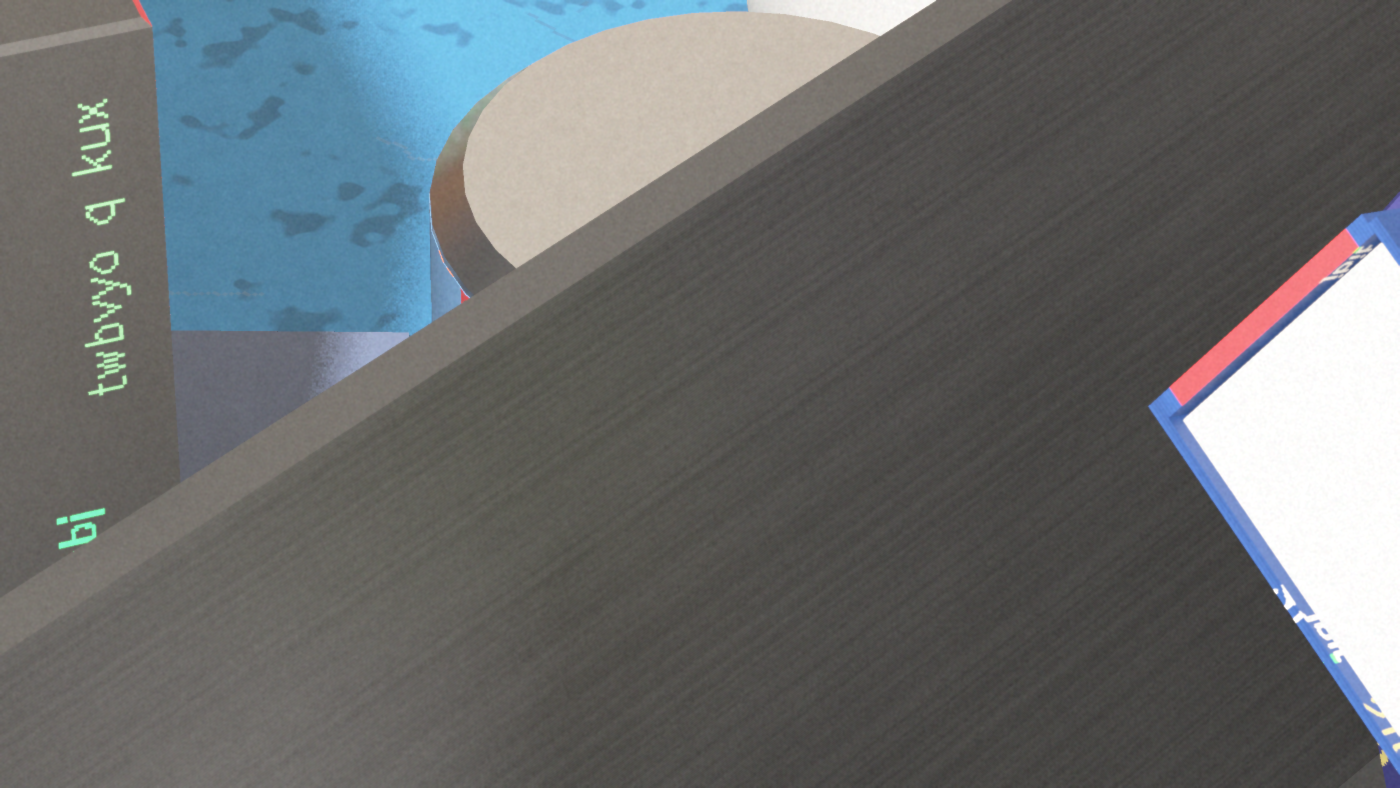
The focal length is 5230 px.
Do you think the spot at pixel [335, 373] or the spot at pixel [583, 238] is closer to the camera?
The spot at pixel [583, 238]
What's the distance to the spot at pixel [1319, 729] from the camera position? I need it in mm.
682 millimetres
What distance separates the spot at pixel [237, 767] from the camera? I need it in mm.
497 millimetres
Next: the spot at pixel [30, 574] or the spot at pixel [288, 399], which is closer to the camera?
The spot at pixel [30, 574]
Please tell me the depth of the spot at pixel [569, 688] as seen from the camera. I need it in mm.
536 millimetres
